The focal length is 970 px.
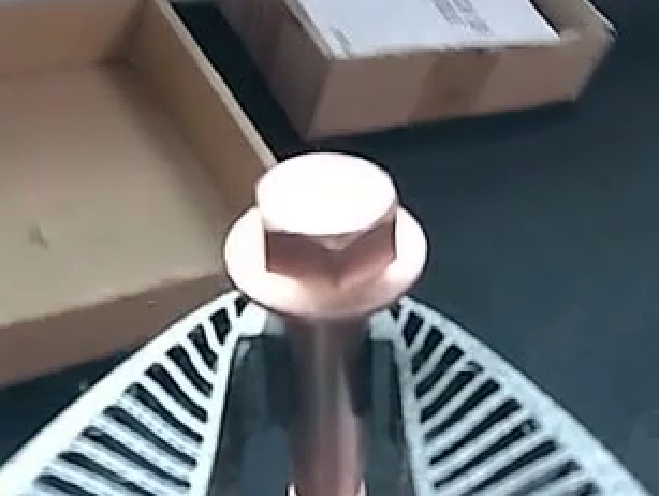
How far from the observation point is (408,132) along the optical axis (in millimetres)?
471

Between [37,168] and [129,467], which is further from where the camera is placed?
[37,168]

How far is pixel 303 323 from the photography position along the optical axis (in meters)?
0.11

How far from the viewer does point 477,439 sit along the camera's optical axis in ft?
0.32

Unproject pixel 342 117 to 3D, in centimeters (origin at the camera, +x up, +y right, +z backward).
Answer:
(6.0, 0.6, -44.4)

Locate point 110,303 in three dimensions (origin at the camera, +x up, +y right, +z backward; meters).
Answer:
(-0.017, -0.069, -0.319)

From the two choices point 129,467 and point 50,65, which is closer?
point 129,467

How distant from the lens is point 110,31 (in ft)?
1.36

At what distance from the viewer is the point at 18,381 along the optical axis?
1.081 feet

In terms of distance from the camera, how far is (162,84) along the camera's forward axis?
41.3cm

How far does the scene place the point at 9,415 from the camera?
1.060 ft

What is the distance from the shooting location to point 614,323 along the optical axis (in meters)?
0.42

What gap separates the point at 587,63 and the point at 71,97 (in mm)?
267

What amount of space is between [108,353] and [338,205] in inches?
9.88

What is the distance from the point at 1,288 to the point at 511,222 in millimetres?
224

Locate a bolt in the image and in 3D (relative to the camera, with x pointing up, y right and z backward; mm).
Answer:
(320, 252), at (0, -1, -106)

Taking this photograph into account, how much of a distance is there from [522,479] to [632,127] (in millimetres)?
473

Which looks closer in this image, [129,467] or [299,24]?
[129,467]
